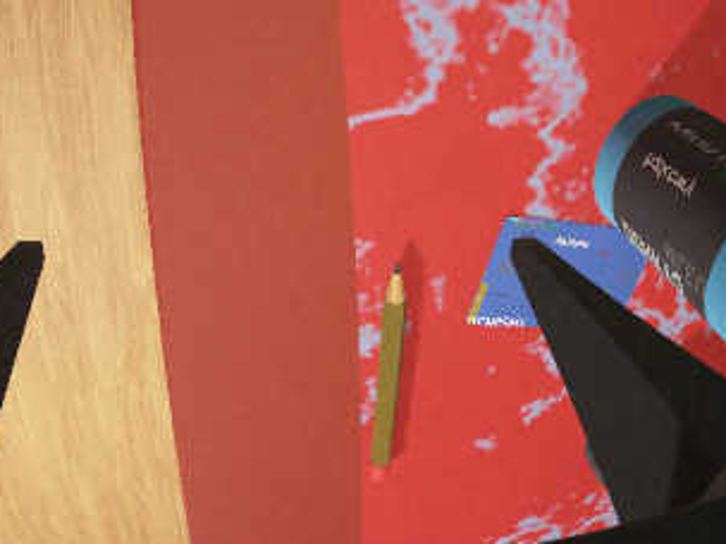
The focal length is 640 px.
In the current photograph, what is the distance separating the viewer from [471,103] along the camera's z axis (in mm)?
223

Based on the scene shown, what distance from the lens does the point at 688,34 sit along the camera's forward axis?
227 mm

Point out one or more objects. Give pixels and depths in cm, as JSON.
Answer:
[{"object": "pencil", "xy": [388, 375], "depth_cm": 27.6}, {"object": "card", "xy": [569, 242], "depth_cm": 26.8}]

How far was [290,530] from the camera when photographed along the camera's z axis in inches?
13.70

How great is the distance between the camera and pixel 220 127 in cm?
20.8

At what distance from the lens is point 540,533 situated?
413 millimetres

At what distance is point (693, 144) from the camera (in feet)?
0.681
